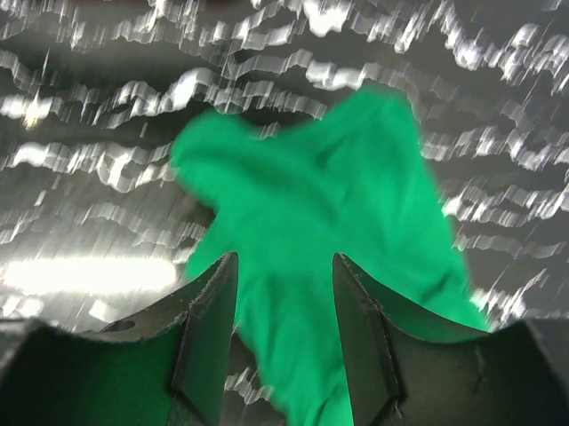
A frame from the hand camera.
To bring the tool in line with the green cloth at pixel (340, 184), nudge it right.
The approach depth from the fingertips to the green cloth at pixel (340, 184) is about 120 mm.
